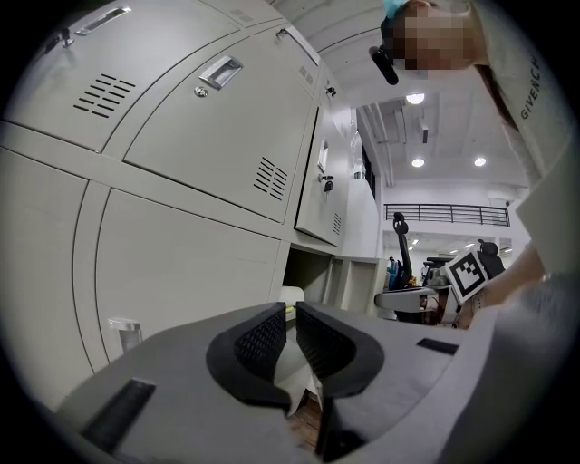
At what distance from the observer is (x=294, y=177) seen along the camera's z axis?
0.29 m

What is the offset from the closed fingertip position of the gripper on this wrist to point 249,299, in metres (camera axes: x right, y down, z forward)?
(-0.079, 0.065, 0.107)

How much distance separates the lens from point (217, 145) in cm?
16.5

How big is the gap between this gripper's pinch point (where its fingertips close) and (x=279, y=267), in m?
0.16

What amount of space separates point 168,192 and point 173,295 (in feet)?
0.42

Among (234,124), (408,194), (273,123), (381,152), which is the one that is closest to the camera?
(234,124)

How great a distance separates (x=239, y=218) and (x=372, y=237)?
0.80 meters

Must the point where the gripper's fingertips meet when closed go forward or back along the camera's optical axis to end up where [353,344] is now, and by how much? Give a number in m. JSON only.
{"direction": "back", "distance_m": 0.061}

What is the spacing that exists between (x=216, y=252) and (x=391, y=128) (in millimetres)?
5516

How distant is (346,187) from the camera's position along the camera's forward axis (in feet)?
1.72

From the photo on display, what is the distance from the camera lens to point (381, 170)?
486.7 cm

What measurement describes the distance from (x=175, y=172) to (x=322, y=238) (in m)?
0.35

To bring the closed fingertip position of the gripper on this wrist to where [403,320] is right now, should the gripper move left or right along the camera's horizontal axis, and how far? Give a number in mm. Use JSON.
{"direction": "right", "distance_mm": 202}

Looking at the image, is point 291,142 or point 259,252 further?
point 291,142

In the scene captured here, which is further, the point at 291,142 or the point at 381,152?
the point at 381,152

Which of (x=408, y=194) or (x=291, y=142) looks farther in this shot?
(x=408, y=194)

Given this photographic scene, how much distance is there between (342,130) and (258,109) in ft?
1.56

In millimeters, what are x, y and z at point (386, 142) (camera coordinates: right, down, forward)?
(3284, -3035, 3632)

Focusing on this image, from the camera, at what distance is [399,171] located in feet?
14.97

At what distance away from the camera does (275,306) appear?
3.87 inches

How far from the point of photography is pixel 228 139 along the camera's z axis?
17.5 centimetres

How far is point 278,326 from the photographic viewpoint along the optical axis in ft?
0.30

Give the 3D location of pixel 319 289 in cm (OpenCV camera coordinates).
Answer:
(11.4, 23.3, 51.1)

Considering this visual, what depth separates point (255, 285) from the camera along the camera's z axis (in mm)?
225

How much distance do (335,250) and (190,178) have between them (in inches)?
17.95

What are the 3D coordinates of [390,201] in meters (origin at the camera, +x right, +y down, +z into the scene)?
(4.423, -1.311, 5.233)

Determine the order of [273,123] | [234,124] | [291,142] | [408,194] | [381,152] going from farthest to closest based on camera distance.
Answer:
[408,194] > [381,152] > [291,142] > [273,123] > [234,124]
